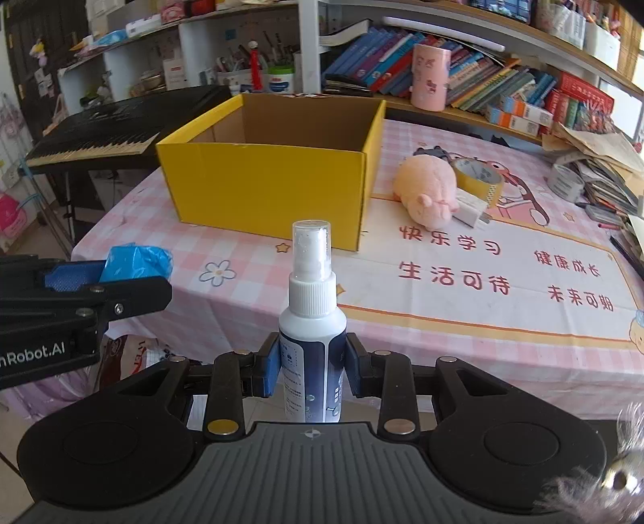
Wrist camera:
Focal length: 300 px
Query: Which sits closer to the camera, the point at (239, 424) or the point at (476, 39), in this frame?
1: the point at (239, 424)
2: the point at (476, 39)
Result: 1
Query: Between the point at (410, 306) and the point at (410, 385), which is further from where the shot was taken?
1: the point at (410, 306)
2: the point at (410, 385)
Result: 1
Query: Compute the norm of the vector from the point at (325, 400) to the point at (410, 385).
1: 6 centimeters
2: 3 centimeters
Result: 1
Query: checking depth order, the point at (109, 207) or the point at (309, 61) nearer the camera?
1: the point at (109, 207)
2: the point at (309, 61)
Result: 2
